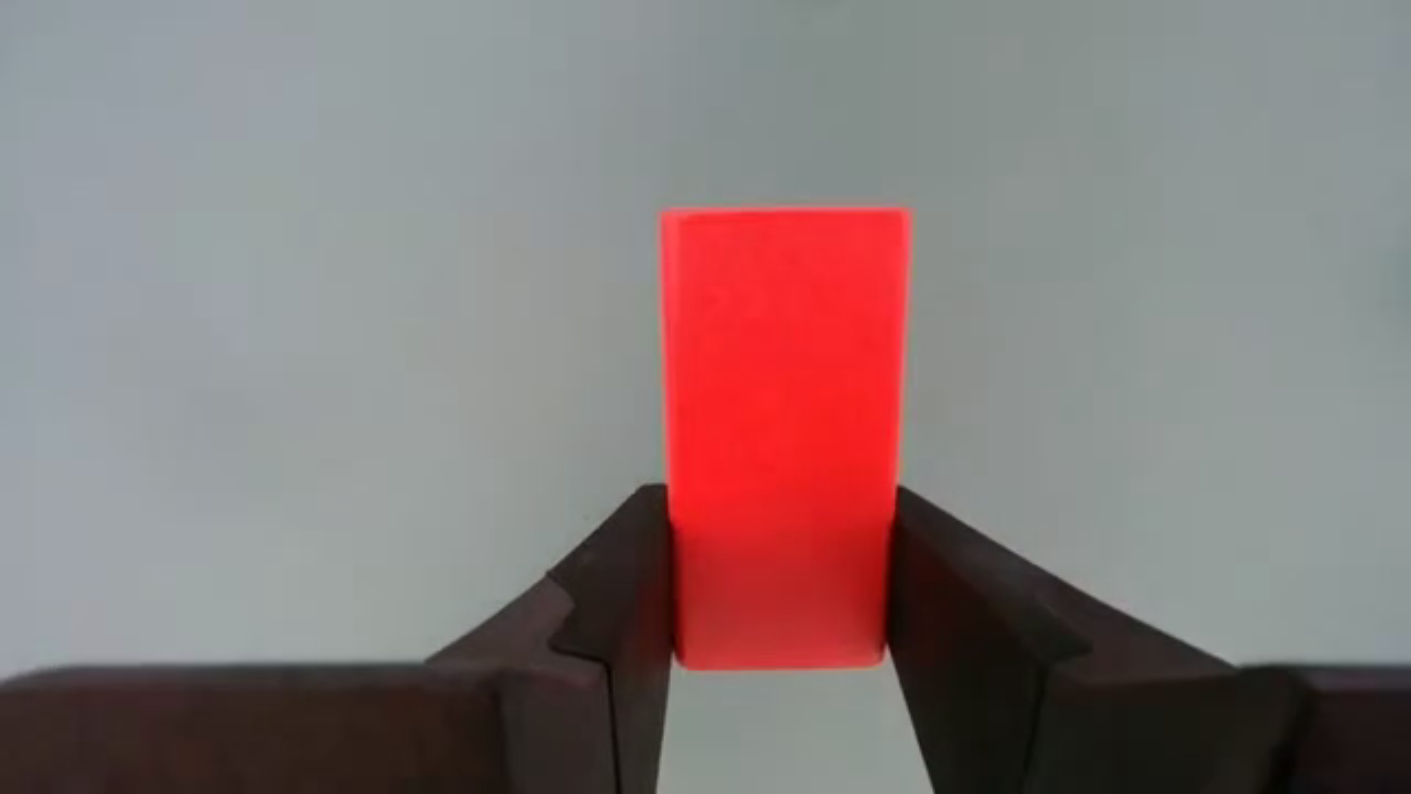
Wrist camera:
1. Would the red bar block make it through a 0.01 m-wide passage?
No
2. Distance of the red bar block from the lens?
~0.090 m
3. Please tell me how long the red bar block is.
~0.062 m
